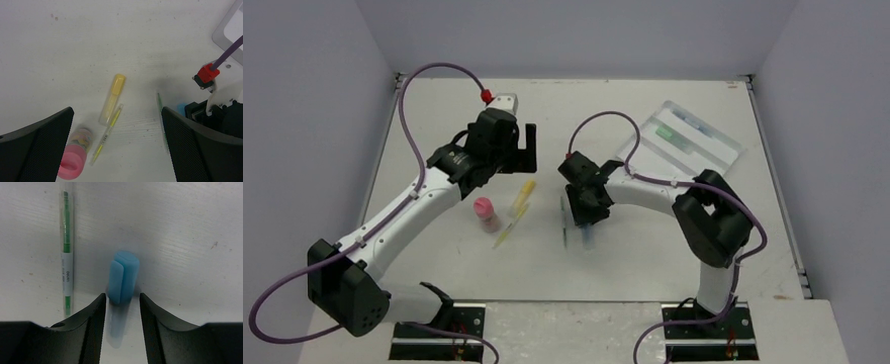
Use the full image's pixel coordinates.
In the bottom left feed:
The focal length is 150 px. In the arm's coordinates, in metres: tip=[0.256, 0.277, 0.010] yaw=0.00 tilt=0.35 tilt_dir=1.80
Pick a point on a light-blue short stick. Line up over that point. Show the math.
Light-blue short stick: pixel (123, 277)
Where the gripper would land: (123, 293)
Offset right in the picture ≈ 0.001 m
Offset up in the picture ≈ 0.024 m
Picture right, in the arm's axes = (cos(yaw), sin(yaw)) = (cos(0.00), sin(0.00)) = (1.000, 0.000)
Picture up, in the arm's axes = (-sin(yaw), cos(yaw)) = (0.000, 1.000)
Move = offset right * picture right + offset up * picture up = 0.001 * (1.000, 0.000) + 0.024 * (0.000, 1.000) = (0.001, 0.024) m
Goal = tip + move = (0.256, 0.277) + (0.001, 0.024) = (0.257, 0.301) m
Distance to move = sqrt(0.001^2 + 0.024^2) = 0.024 m
Lined up before the move (within 0.02 m)? 0.024 >= 0.02, so no
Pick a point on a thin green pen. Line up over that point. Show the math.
Thin green pen: pixel (66, 250)
Where the gripper would land: (123, 293)
Offset right in the picture ≈ -0.046 m
Offset up in the picture ≈ 0.046 m
Picture right, in the arm's axes = (cos(yaw), sin(yaw)) = (cos(0.00), sin(0.00)) = (1.000, 0.000)
Picture up, in the arm's axes = (-sin(yaw), cos(yaw)) = (0.000, 1.000)
Move = offset right * picture right + offset up * picture up = -0.046 * (1.000, 0.000) + 0.046 * (0.000, 1.000) = (-0.046, 0.046) m
Goal = tip + move = (0.256, 0.277) + (-0.046, 0.046) = (0.210, 0.323) m
Distance to move = sqrt((-0.046)^2 + 0.046^2) = 0.065 m
Lined up before the move (within 0.02 m)? 0.065 >= 0.02, so no
